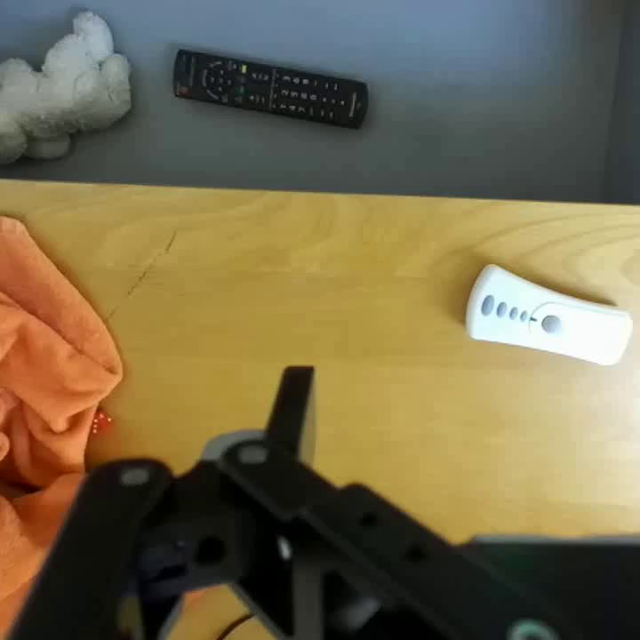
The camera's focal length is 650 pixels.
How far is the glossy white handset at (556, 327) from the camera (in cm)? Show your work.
True span ≈ 13.8 cm
Opposite edges: (470, 297), (624, 352)
Span in the image = sqrt((624 - 470)^2 + (352 - 297)^2) = 164 px
Distance = focal length * true span / span in the image = 650 * 13.8 / 164 = 54.7 cm
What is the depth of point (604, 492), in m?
0.588
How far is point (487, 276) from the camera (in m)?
0.522
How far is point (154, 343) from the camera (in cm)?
56.0
